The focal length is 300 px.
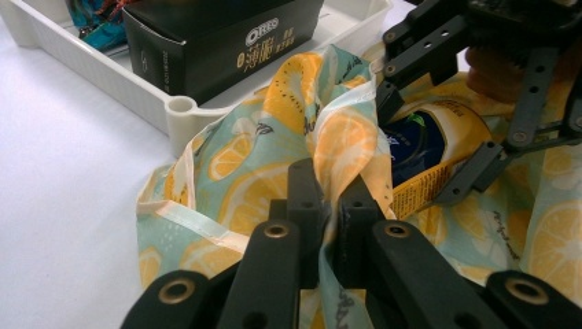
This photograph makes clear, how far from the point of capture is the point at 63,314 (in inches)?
4.75

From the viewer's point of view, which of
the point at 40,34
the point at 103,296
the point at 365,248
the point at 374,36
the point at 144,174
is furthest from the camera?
the point at 374,36

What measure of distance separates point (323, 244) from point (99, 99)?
194mm

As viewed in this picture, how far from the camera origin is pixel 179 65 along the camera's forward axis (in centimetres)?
17.7

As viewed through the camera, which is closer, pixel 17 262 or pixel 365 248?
pixel 365 248

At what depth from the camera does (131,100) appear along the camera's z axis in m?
0.187

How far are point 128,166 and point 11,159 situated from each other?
57 mm

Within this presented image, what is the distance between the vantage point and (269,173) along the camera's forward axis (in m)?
0.111

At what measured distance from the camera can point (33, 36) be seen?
0.212 m

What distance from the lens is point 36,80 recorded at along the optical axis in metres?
0.199

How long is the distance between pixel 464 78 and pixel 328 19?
223 millimetres

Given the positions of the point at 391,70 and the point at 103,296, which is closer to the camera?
the point at 103,296

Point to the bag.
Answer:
(240,170)

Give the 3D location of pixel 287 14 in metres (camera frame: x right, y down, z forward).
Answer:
(-0.003, -0.125, 0.247)

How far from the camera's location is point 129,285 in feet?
0.432

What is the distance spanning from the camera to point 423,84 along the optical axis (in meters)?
0.182

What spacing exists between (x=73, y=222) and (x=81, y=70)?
0.375ft

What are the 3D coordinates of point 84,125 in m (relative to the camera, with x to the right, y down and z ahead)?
(-0.128, -0.024, 0.183)
